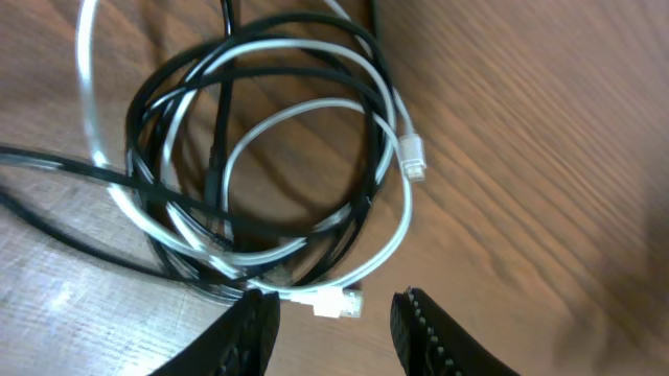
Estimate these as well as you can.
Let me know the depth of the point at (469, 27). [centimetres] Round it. 19 cm
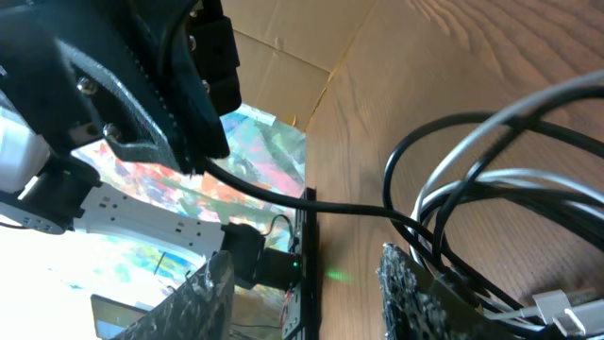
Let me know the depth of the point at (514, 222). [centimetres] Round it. 22 cm
